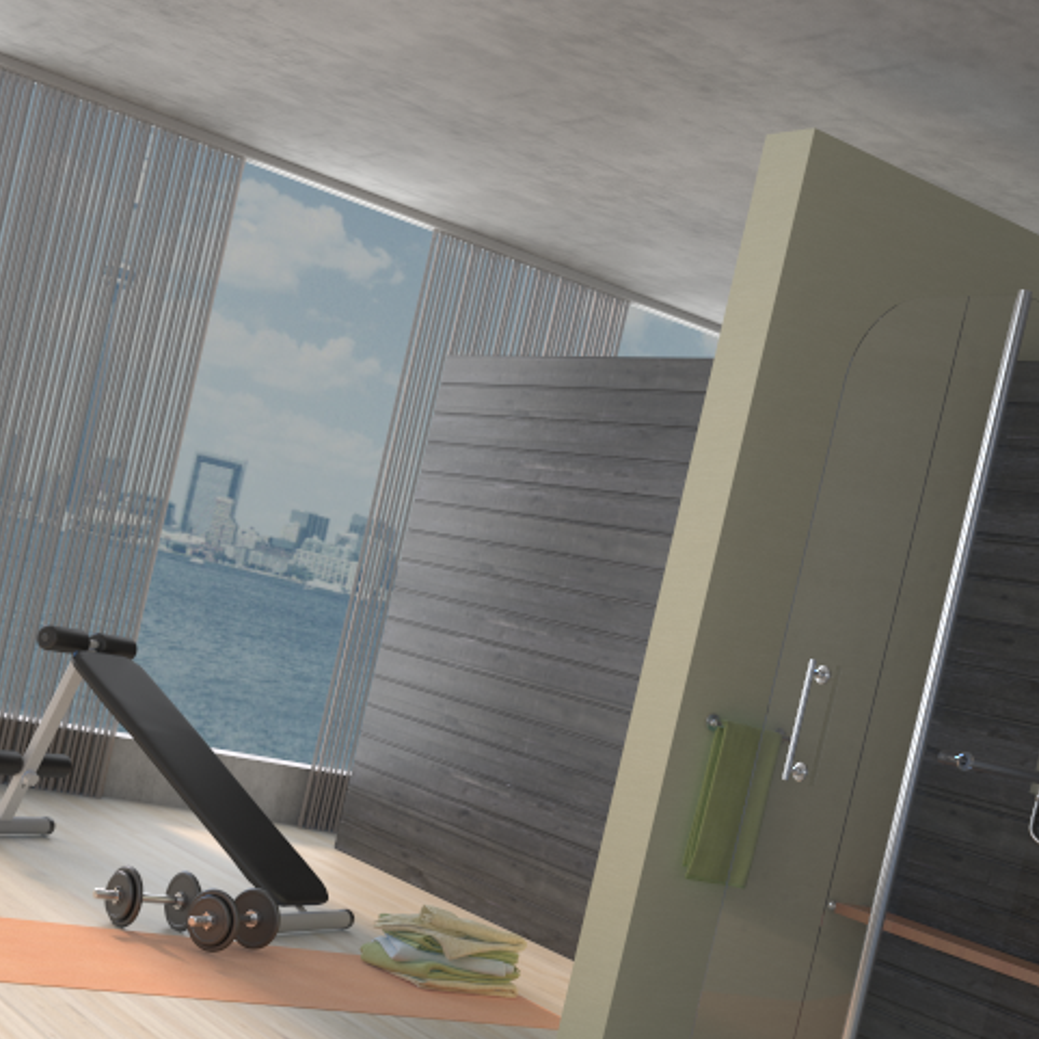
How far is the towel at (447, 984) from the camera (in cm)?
574.4
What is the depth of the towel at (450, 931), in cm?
575.5
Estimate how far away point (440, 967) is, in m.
5.70
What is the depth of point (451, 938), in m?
5.74
